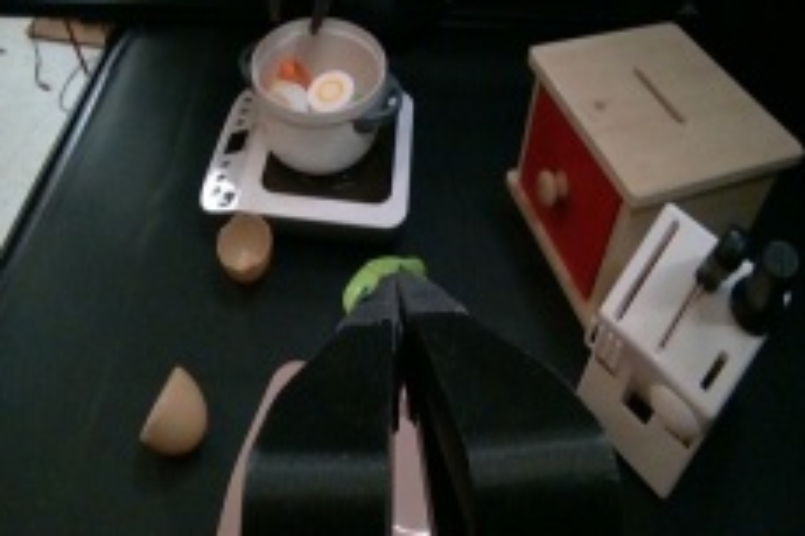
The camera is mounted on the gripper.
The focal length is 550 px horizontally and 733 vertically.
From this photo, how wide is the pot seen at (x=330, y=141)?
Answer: about 11.6 cm
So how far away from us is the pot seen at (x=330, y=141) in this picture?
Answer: about 45.8 cm
